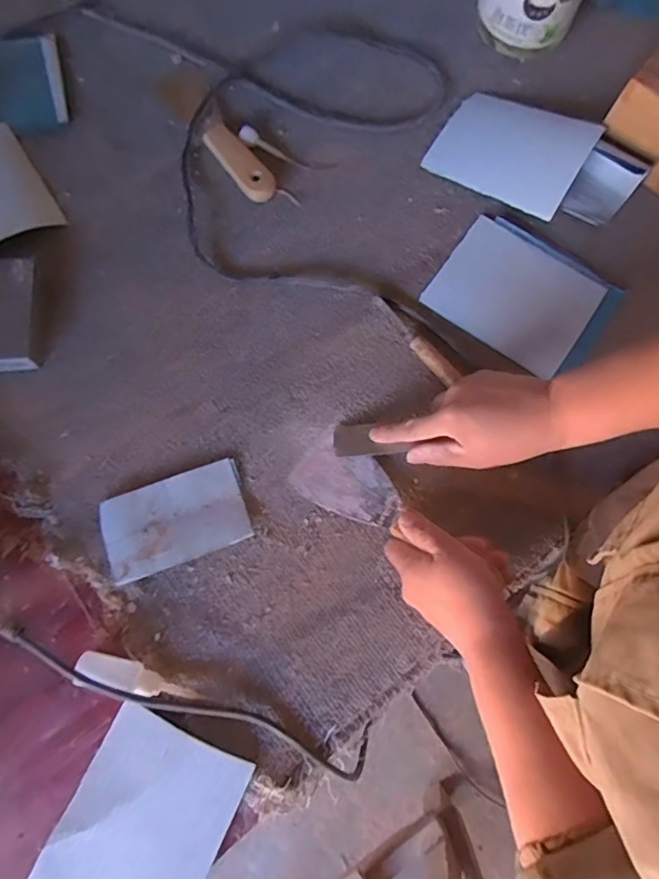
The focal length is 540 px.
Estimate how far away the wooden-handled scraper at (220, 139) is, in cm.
53.8
